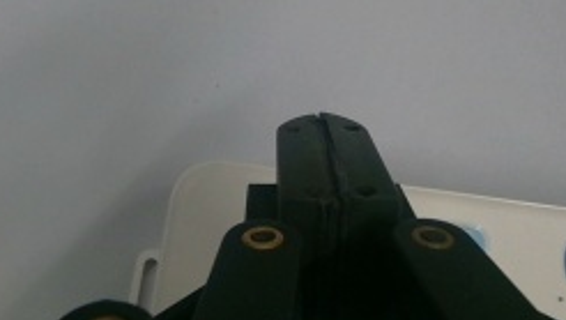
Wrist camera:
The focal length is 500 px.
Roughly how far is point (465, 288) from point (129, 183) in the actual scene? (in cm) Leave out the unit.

11.9

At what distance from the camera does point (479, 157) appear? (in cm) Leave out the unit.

17.2

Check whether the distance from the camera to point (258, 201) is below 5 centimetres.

No.

